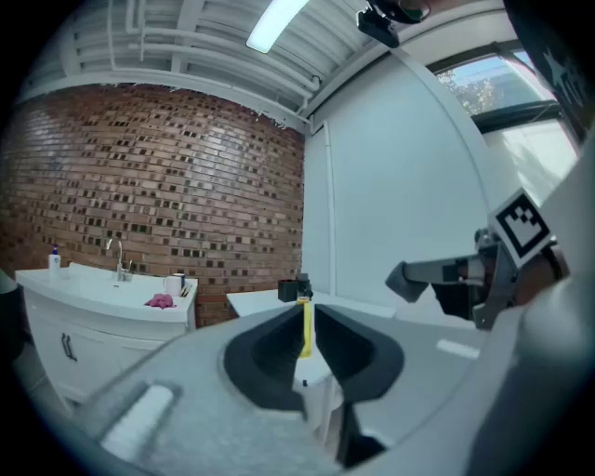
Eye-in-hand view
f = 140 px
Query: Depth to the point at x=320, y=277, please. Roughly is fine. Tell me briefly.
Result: The point at x=320, y=277 is at a depth of 1023 mm.
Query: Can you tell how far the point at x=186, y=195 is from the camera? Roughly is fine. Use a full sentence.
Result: In camera coordinates, the point at x=186, y=195 has a depth of 745 mm.
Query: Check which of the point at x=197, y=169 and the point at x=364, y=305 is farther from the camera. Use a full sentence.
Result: Between the point at x=197, y=169 and the point at x=364, y=305, the greater distance from the camera belongs to the point at x=197, y=169.
